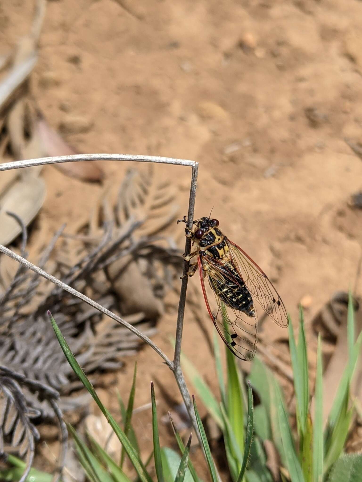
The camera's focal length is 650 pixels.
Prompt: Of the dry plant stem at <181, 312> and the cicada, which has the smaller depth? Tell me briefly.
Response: Looks like the dry plant stem.

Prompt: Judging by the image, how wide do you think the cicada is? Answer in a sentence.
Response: I'd put it at 1.3 centimetres.

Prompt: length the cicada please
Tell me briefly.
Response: Around 2.9 centimetres long.

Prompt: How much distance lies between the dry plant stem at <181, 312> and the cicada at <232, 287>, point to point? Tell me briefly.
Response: Around 3.0 centimetres, point to point.

